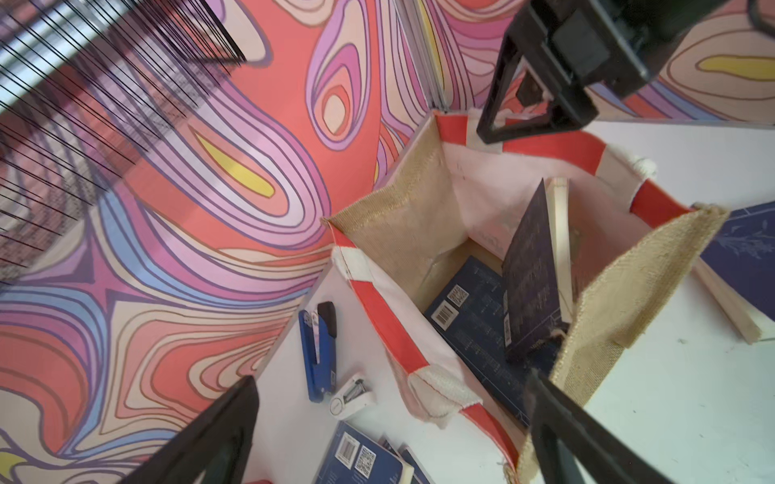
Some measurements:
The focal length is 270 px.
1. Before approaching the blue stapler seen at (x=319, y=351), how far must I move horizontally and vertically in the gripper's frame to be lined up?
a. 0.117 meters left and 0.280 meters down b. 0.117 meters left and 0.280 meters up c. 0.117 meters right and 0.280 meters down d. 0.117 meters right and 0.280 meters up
a. 0.117 meters left and 0.280 meters down
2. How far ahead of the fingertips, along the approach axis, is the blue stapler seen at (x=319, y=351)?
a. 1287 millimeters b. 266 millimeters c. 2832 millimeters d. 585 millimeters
b. 266 millimeters
